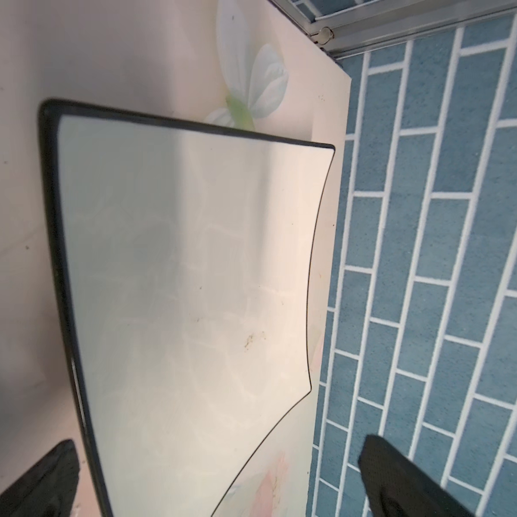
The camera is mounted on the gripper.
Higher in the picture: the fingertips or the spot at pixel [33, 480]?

the fingertips

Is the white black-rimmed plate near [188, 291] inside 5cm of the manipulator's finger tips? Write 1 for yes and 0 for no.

0

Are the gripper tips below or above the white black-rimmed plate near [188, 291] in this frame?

below

